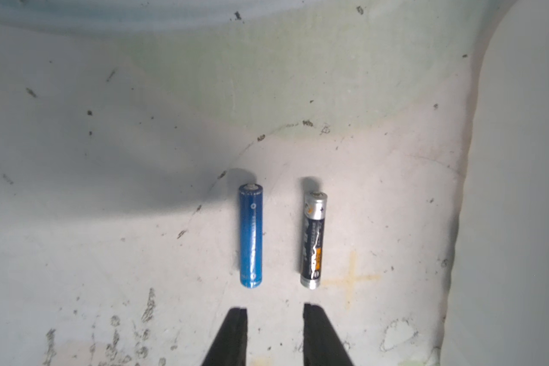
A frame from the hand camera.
To aim at the copper-and-black battery at (316, 197), where should the TCP go, across and up or down? Answer: 18 millimetres to the right and 11 millimetres up in the end effector's frame.
How far from the tips of my gripper is the blue battery at (251, 192)? Answer: Distance is 41 millimetres.
Quick check: fingertips to the copper-and-black battery at (316, 197), along the approach axis, how far? Answer: That'd be 40 millimetres.
